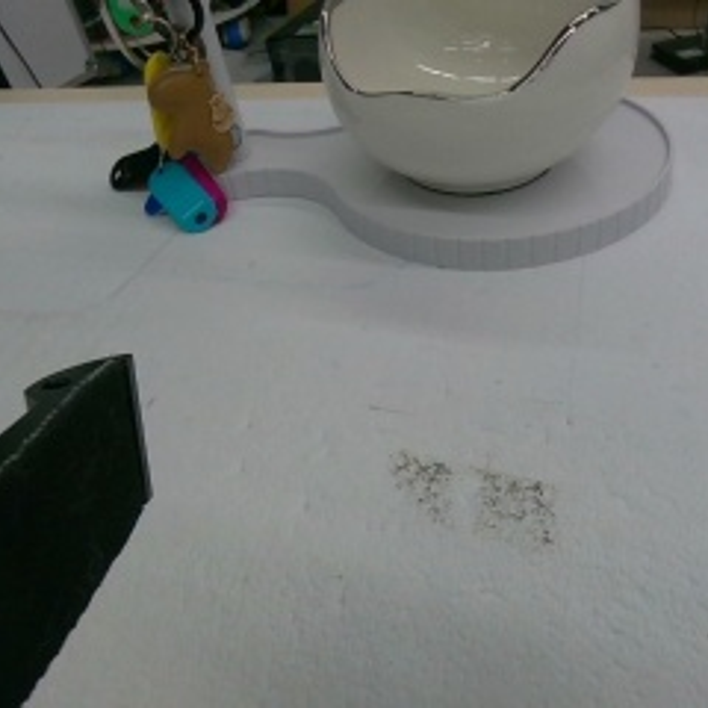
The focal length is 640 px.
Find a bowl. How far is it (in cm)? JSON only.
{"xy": [505, 95], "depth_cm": 23.3}
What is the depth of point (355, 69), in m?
0.289
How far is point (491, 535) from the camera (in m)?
0.181
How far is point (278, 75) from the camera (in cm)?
162.4
